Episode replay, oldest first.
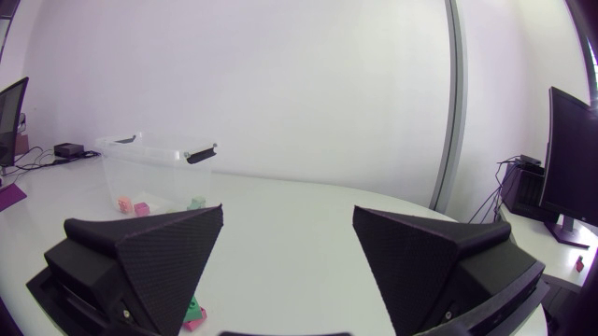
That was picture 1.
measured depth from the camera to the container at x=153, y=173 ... 337 mm.
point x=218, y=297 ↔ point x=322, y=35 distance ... 846 mm.
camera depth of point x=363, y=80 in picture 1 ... 748 mm.
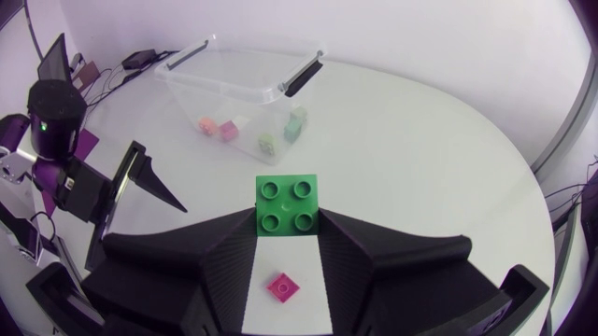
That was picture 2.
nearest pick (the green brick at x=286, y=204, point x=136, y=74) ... The green brick at x=286, y=204.
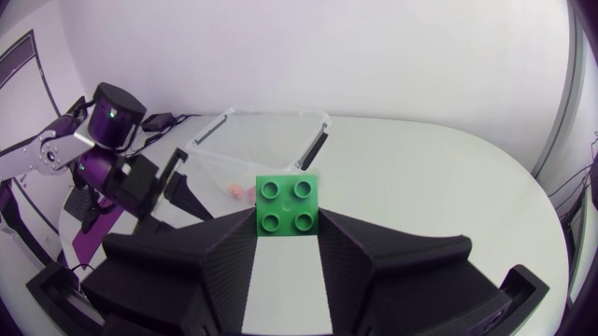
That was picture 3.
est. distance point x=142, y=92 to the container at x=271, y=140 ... 1149 mm.
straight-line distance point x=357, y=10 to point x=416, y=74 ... 265 mm.
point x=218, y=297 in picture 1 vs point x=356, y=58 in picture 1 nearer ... Point x=218, y=297 in picture 1.
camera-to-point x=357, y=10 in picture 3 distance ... 489 mm.
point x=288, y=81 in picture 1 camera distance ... 749 mm.
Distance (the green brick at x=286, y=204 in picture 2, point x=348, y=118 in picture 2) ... 386 mm.
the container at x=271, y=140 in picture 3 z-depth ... 543 mm.
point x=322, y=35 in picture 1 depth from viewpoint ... 711 mm.
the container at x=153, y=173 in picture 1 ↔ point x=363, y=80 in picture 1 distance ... 751 mm.
